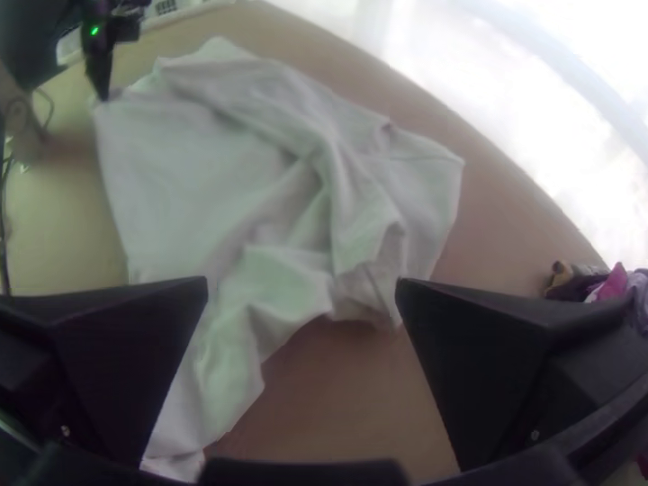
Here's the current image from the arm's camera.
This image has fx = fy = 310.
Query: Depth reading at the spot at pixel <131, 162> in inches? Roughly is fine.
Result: 14 inches
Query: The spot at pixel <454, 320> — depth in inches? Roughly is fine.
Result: 3 inches
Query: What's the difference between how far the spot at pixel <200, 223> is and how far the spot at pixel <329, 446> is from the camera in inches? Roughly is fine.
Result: 3 inches
